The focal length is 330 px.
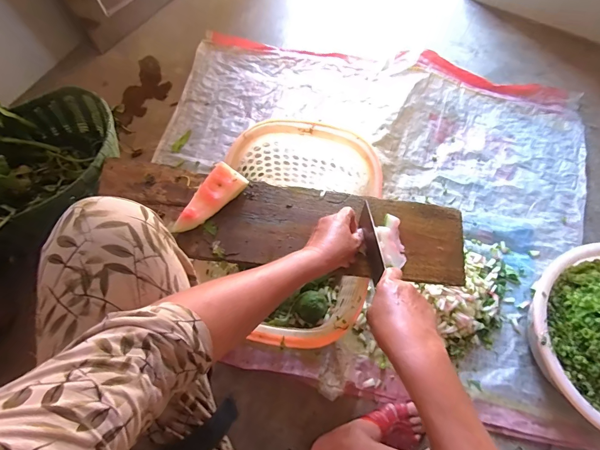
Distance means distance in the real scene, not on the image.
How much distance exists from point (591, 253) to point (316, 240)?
23.55 inches

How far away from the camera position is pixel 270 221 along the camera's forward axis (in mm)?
561

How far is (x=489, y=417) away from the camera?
66.9 cm

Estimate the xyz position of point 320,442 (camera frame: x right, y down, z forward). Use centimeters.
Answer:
(3.6, 38.7, 59.1)

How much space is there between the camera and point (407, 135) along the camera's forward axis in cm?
88.8

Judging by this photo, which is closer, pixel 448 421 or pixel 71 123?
pixel 448 421

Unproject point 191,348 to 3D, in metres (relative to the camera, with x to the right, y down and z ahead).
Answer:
(-0.093, 0.106, 0.285)

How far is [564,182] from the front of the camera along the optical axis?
2.822ft

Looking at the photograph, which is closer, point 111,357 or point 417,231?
point 111,357

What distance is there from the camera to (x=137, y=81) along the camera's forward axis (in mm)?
1014

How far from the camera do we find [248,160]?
0.69 m

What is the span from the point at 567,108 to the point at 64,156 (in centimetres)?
128.7

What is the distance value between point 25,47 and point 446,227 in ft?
4.39

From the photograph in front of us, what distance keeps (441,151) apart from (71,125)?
91.5 cm

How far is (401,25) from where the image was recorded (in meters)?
1.10

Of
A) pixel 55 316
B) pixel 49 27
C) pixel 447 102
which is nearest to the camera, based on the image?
pixel 55 316

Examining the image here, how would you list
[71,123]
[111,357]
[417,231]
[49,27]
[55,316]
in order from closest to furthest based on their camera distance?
[111,357], [55,316], [417,231], [71,123], [49,27]

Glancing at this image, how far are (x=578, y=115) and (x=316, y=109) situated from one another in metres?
0.72

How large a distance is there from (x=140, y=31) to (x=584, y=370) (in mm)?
1387

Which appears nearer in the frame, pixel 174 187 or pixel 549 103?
pixel 174 187

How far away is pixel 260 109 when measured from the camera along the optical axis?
94.6 centimetres

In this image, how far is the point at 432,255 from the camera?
54.9 centimetres

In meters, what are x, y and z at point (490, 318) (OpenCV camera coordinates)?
(0.412, 0.203, 0.720)
